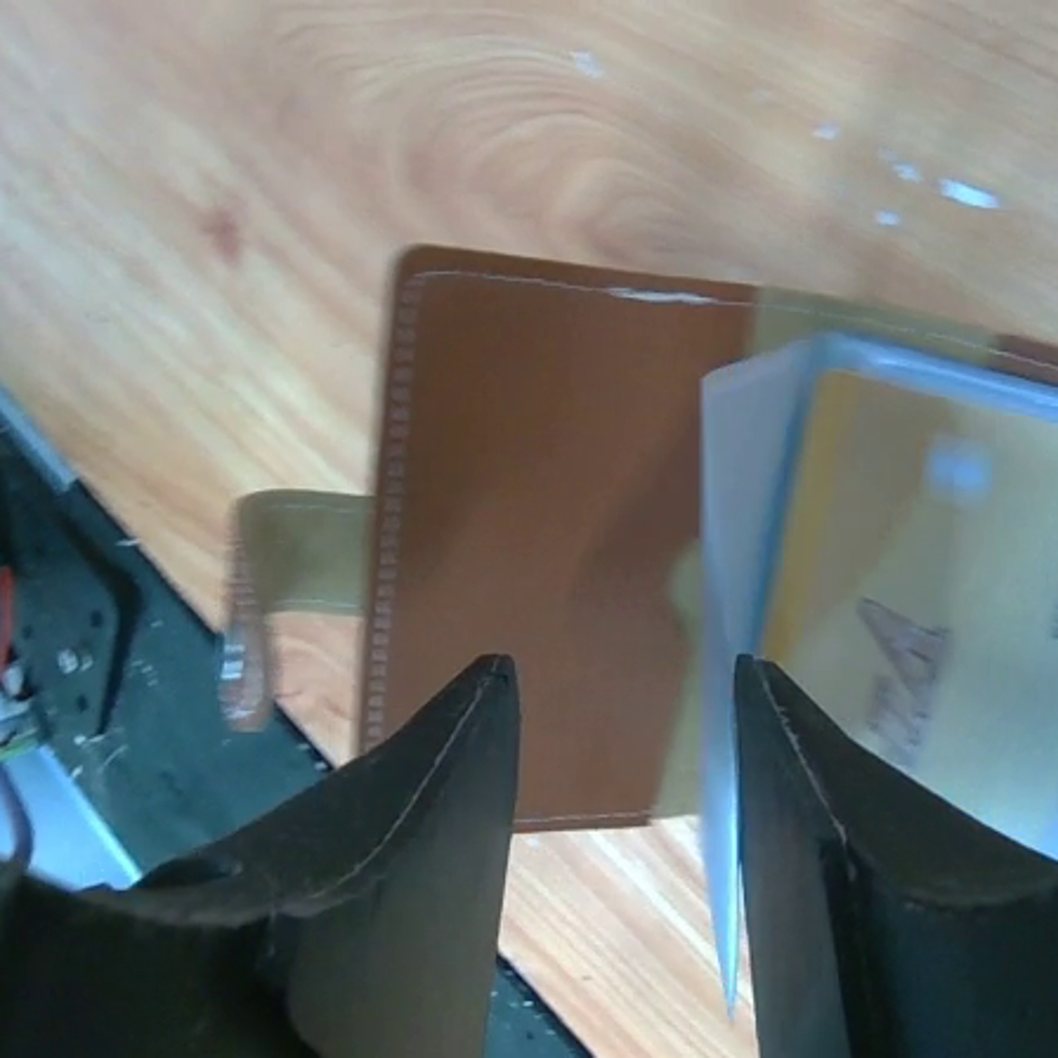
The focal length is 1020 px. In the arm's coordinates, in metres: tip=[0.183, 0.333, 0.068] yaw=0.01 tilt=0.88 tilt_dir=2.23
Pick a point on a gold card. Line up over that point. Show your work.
Gold card: pixel (976, 513)
Where the gripper would land: (724, 622)
Gap right in the picture ≈ 0.043 m
Gap up in the picture ≈ 0.024 m
Picture right, in the arm's axes = (cos(yaw), sin(yaw)) = (cos(0.01), sin(0.01)) = (1.000, 0.010)
Picture up, in the arm's axes = (-sin(yaw), cos(yaw)) = (-0.010, 1.000)
Move = gap right · picture right + gap up · picture up = 0.043 · (1.000, 0.010) + 0.024 · (-0.010, 1.000) = (0.043, 0.024) m
Goal = tip + move = (0.183, 0.333) + (0.043, 0.024) = (0.226, 0.357) m
Length of the move = √(0.043² + 0.024²) = 0.049 m
Lined up before moving (within 0.02 m)? 0.049 ≥ 0.02, so no
